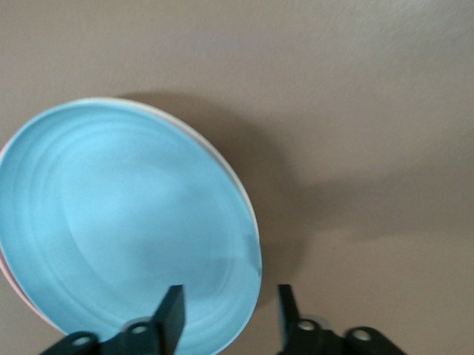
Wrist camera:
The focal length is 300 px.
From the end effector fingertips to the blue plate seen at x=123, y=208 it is 10 cm.
